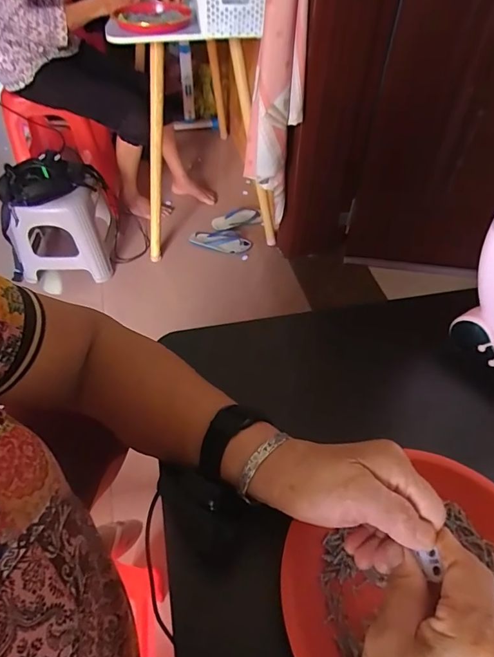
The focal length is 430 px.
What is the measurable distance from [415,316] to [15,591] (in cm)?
42.6

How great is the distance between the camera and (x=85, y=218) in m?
1.427

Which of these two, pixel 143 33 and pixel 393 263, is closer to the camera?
pixel 143 33

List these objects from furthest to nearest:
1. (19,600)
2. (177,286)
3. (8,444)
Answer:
(177,286)
(8,444)
(19,600)

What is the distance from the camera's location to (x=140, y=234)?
1.724 m

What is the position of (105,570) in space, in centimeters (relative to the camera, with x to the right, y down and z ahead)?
(-11.9, 20.5, 36.1)

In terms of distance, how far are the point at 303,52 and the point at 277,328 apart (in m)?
0.917

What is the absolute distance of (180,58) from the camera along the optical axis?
6.800 ft

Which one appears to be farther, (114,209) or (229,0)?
(114,209)

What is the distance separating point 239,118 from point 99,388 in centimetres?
230.7

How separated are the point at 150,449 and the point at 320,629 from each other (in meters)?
0.180

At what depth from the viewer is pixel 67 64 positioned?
1.410 meters

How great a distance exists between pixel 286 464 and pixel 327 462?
0.091 ft

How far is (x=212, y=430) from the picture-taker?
1.016ft

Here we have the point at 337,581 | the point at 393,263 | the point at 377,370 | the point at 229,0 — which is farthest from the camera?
the point at 393,263

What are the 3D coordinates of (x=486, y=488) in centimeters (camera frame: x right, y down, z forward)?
(18.5, 12.4, 32.9)

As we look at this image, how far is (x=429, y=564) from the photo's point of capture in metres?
0.252

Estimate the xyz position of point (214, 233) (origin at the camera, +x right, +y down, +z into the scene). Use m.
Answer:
(-0.133, -0.384, 1.753)

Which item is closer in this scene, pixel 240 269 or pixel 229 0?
pixel 229 0

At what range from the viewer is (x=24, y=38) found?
4.132ft

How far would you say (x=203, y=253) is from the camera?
5.991 ft

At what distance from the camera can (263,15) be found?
42.81 inches

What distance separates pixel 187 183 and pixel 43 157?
633 millimetres
